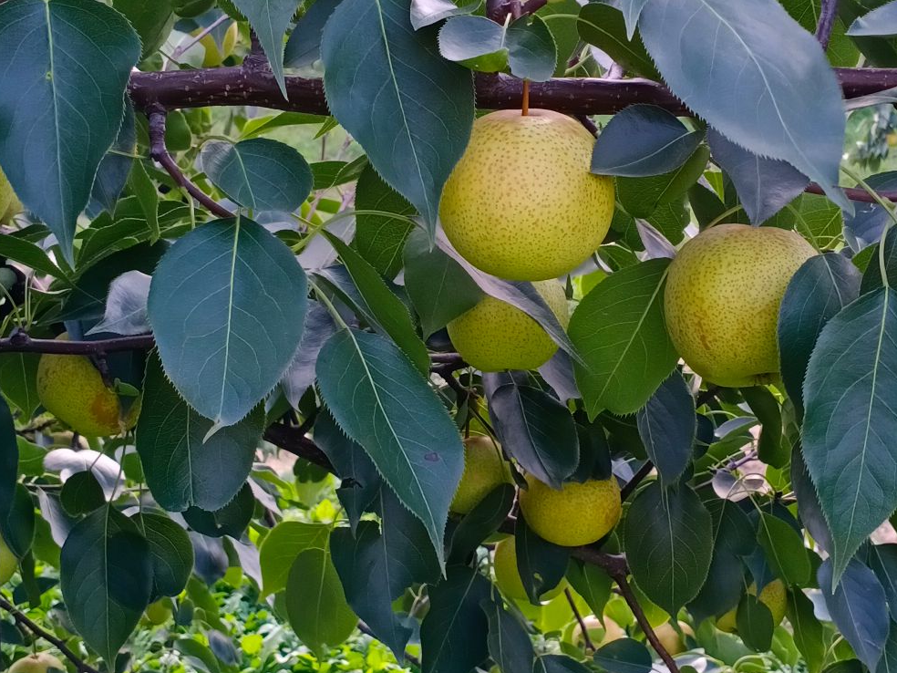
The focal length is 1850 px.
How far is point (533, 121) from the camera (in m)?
0.768
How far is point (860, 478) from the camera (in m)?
0.691
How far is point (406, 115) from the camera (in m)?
0.703
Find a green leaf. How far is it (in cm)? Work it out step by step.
Position in the image: (872, 414)
Endpoints: (839, 572), (893, 290)
Size in pixels = sqrt((893 - 839)^2 + (572 - 290)^2) = 287 px
True size: about 10.6 cm
Depth = focal length * true size / size in pixels = 1850 * 10.6 / 287 = 68.3 cm
